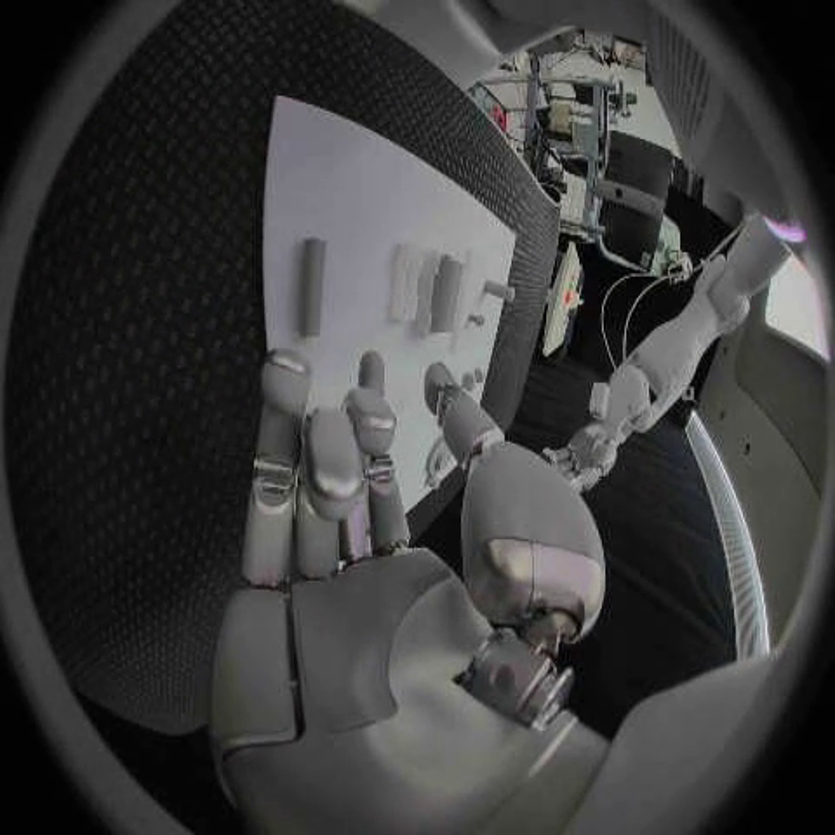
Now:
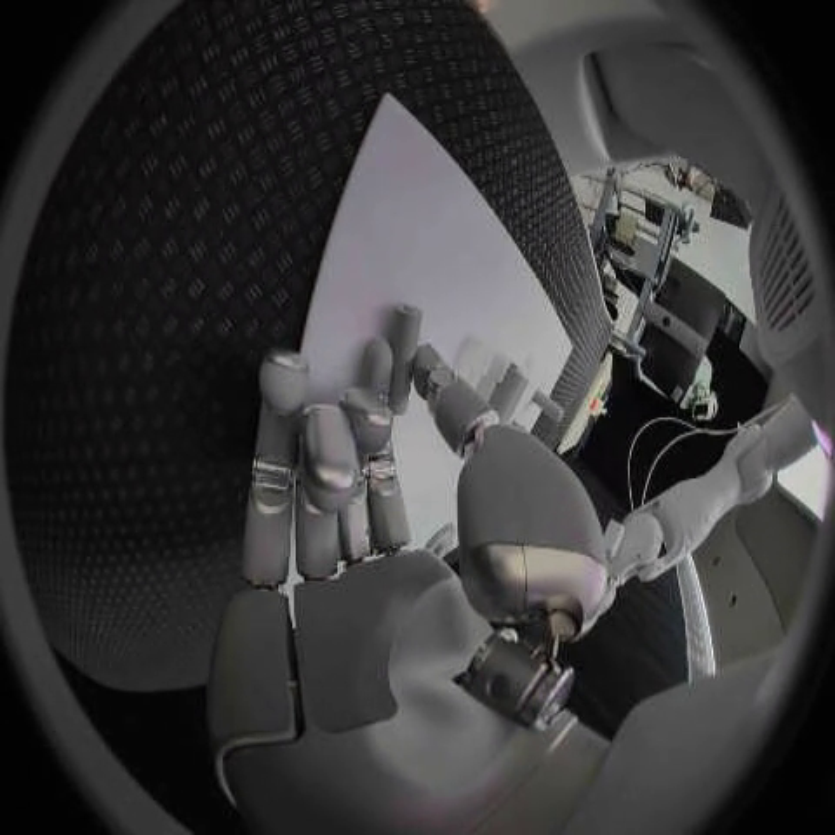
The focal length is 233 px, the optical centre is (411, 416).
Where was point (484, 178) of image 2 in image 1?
[381, 122]
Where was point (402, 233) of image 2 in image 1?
[327, 187]
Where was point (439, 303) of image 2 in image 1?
[370, 227]
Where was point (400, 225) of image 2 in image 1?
[324, 181]
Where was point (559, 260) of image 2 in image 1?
[475, 161]
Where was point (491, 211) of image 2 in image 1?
[394, 144]
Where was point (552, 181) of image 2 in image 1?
[446, 99]
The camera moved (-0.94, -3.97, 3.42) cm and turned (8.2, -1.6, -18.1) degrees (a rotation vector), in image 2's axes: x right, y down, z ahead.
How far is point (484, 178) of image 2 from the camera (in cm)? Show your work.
Same point in image 1: (381, 122)
Lens distortion: too large to triangulate
Depth by eye: about 10.5 cm
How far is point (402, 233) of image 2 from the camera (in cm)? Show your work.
Same point in image 1: (327, 187)
Lens distortion: too large to triangulate
Depth by eye: about 9.7 cm
